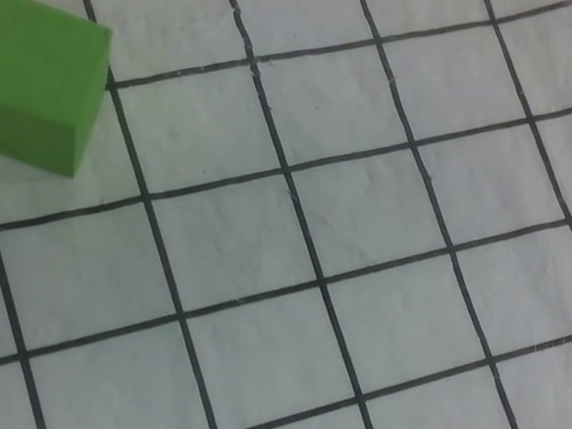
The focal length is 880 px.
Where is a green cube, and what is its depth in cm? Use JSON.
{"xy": [31, 80], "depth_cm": 24.0}
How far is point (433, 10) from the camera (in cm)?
31.9
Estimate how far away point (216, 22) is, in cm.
29.6
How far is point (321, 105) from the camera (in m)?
0.299
